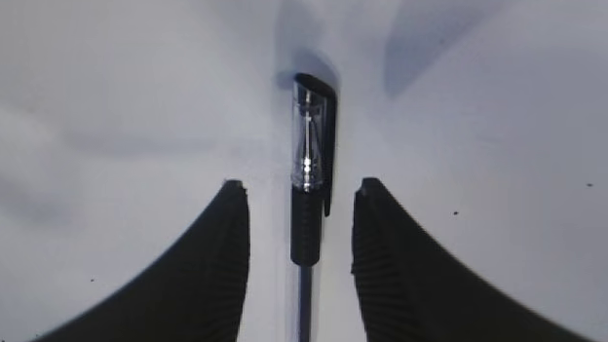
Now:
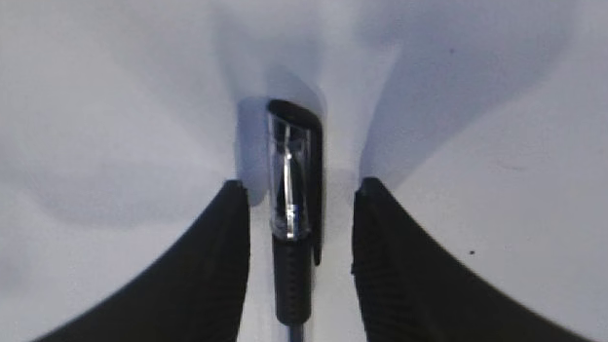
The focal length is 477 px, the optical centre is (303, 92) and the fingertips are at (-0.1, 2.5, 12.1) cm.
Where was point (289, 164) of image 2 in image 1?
[308, 125]
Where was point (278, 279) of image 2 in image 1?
[294, 223]
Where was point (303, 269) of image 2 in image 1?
[315, 215]
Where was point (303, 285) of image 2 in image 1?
[315, 230]
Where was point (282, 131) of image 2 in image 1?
[304, 97]
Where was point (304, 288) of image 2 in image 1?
[315, 233]
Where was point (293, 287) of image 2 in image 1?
[307, 231]
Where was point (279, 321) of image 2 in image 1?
[292, 261]
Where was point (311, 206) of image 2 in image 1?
[324, 161]
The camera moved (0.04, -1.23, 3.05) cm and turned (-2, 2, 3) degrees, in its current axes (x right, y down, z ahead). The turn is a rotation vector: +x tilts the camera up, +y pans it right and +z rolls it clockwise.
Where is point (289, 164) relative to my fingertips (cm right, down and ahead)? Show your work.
Same point in image 1: (308, 125)
Lens distortion: small
With the camera's turn undone = (308, 125) rotated by (2, -2, -3) degrees = (293, 108)
Disparity in y = 108 − 164 = -56 px
Pixels from centre = 108 − 92 = 16 px
Depth = (focal length × move down − pixels from centre × move ahead) ÷ disparity = (477 × (-1.23) − 16 × 3.05) ÷ (-56) = (-586.71 − 48.8) ÷ (-56) = -635.51 ÷ (-56) = 11.3 cm
Right of the camera = (x − centre x) × depth ÷ focal length = (289 − 303) × 11.3 ÷ 477 = -0.3 cm
Down from the camera = (y − centre y) × depth ÷ focal length = (164 − 92) × 11.3 ÷ 477 = 1.7 cm
From the fingertips = (right, down, depth) − fingertips = (-0.3, 1.7, 11.3) − (-0.1, 2.5, 12.1) = (-0.2, -0.8, -0.8) cm
Between the fingers? maybe
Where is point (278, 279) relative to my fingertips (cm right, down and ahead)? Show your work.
Same point in image 1: (294, 223)
Lens distortion: small
With the camera's turn undone = (294, 223) rotated by (2, -2, -3) degrees = (284, 206)
Disparity in y = 206 − 279 = -73 px
Pixels from centre = 206 − 92 = 114 px
Depth = (focal length × move down − pixels from centre × move ahead) ÷ disparity = (477 × (-1.23) − 114 × 3.05) ÷ (-73) = (-586.71 − 347.7) ÷ (-73) = -934.41 ÷ (-73) = 12.8 cm
Right of the camera = (x − centre x) × depth ÷ focal length = (278 − 303) × 12.8 ÷ 477 = -0.7 cm
Down from the camera = (y − centre y) × depth ÷ focal length = (279 − 92) × 12.8 ÷ 477 = 5.0 cm
From the fingertips = (right, down, depth) − fingertips = (-0.7, 5.0, 12.8) − (-0.1, 2.5, 12.1) = (-0.6, 2.5, 0.7) cm
Between the fingers? no
